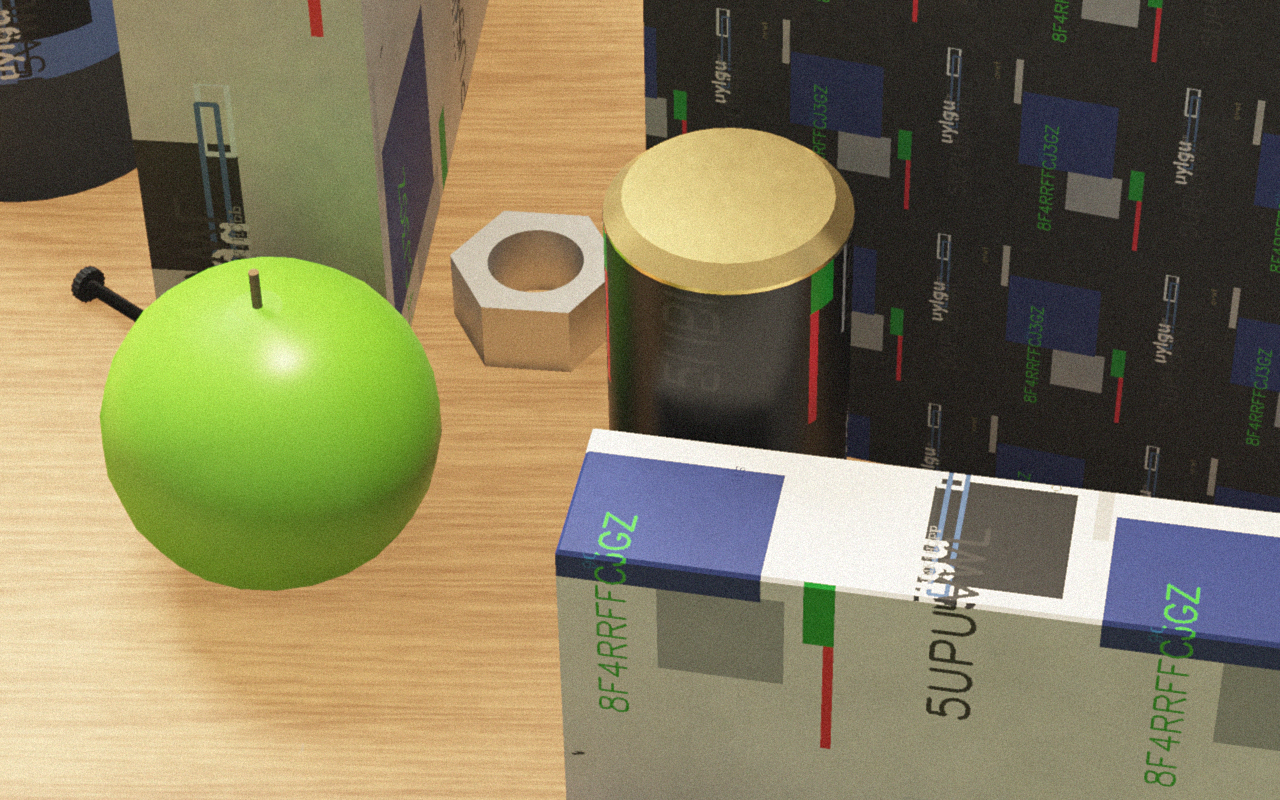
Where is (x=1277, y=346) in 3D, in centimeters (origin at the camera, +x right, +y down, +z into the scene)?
(14.6, -1.2, 79.6)

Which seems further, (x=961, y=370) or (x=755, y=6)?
(x=961, y=370)

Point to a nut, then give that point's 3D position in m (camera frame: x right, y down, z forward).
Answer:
(520, 268), at (-0.031, -0.034, 0.905)

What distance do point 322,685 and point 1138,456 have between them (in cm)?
20.2

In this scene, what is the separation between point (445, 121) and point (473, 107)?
0.034 meters

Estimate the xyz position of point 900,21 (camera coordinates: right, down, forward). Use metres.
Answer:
(0.058, -0.084, 0.767)

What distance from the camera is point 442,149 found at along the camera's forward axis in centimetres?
93.4

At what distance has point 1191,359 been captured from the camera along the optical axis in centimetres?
80.6

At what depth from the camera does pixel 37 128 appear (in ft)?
3.036

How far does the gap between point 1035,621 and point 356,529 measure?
0.176 metres

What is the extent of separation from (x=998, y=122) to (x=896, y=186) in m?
0.033

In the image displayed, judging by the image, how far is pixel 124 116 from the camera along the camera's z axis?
93.8cm

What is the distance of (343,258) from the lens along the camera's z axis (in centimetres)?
85.2

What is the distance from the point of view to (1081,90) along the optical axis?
30.11 inches

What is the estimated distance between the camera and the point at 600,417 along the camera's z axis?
874 mm

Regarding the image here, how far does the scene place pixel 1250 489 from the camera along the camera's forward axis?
82.7 cm

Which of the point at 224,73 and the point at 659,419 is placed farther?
the point at 224,73

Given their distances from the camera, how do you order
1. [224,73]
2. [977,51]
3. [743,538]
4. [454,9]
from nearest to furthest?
[743,538] < [977,51] < [224,73] < [454,9]
